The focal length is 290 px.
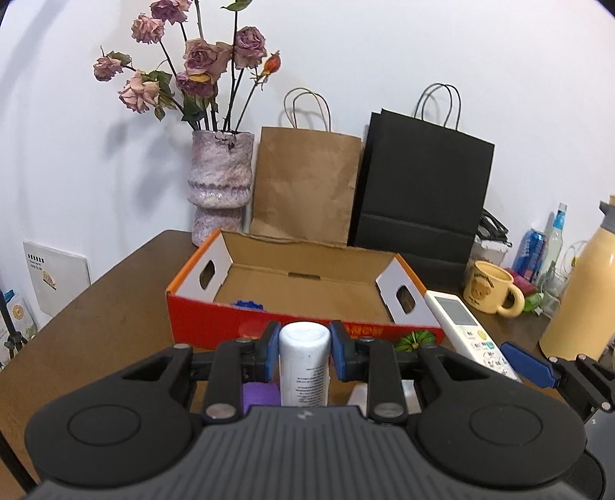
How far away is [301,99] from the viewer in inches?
21.73

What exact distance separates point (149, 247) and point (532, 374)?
24.99 inches

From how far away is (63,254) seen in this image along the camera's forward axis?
2.364ft

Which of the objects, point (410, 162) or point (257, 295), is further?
point (410, 162)

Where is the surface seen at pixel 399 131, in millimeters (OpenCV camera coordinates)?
(173, -229, 474)

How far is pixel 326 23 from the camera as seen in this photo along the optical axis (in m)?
0.47

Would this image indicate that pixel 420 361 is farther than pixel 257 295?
No

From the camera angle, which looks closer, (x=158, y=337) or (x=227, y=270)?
(x=158, y=337)

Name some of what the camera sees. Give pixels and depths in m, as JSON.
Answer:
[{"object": "black paper bag", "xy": [423, 185], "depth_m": 0.502}, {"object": "brown paper bag", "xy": [306, 185], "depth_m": 0.559}, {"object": "white bottle", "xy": [305, 365], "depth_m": 0.122}, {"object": "brown table", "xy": [115, 308], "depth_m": 0.342}, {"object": "purple lid", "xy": [260, 394], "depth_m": 0.248}]

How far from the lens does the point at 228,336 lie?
1.001 feet

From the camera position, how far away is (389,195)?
1.684ft

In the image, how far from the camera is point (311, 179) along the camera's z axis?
55.5 centimetres

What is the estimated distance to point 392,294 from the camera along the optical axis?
0.47m

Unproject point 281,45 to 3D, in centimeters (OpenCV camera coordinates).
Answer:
(-5.4, -46.1, 50.2)

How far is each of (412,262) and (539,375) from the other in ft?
1.40

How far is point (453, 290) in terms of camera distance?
0.57m

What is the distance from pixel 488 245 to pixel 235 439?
0.63 meters

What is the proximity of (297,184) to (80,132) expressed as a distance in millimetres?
667
